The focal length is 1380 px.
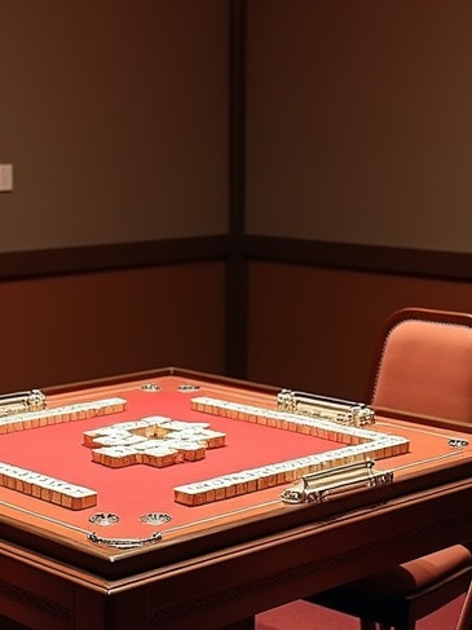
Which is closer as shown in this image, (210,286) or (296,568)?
(296,568)

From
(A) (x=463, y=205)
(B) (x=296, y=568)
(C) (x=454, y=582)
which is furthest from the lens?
(A) (x=463, y=205)

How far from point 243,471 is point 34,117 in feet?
7.70

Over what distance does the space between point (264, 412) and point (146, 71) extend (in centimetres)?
220

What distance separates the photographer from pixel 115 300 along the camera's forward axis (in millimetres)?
4652

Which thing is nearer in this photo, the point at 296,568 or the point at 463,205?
the point at 296,568

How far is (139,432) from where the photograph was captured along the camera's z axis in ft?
8.49

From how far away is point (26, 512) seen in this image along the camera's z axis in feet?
6.71

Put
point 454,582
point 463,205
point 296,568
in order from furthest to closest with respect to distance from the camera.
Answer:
point 463,205
point 454,582
point 296,568

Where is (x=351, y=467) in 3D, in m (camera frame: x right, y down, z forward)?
(0.19, 0.25, 2.25)

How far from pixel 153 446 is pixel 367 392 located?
0.93 metres

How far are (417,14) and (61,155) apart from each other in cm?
122

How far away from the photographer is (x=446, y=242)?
14.3 ft

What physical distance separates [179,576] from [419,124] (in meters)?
2.78

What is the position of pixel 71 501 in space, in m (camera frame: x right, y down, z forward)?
(-0.25, 0.28, 2.07)

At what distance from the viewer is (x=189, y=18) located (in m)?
4.76

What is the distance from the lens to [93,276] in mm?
4581

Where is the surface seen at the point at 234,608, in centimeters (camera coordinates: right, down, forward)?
(0, 42, 198)

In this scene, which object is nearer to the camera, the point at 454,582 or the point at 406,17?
the point at 454,582

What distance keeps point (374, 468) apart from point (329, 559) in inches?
10.3

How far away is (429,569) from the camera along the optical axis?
2751 mm

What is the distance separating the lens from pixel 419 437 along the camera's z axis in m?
2.61

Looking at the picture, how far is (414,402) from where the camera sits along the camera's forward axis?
10.4 feet
